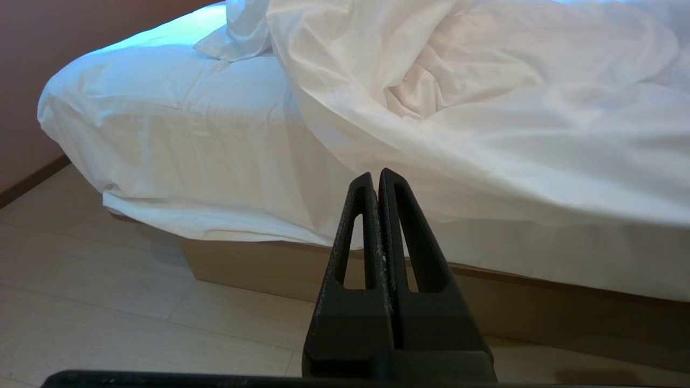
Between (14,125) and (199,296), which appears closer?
(199,296)

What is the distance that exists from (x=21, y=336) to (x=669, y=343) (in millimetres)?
1430

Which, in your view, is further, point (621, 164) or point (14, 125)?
point (14, 125)

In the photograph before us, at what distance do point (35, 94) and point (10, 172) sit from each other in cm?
30.7

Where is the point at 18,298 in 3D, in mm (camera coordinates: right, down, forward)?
(-900, 277, 952)

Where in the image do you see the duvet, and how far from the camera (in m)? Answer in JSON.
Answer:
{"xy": [485, 108], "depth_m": 0.438}

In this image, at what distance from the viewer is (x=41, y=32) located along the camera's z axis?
4.303 feet

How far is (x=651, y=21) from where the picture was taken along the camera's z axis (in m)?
0.549

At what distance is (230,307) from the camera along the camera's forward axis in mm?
891

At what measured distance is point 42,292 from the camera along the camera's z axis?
0.962 m

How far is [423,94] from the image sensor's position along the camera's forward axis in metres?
0.448

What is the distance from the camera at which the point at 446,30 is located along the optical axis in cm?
56.8

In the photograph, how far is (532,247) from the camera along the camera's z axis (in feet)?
1.681

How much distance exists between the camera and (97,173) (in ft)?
2.294

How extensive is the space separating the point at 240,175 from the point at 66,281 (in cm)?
77.4

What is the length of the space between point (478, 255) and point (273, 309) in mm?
548

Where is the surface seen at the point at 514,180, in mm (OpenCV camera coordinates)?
(177, -19, 371)

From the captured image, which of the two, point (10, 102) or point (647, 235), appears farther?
point (10, 102)
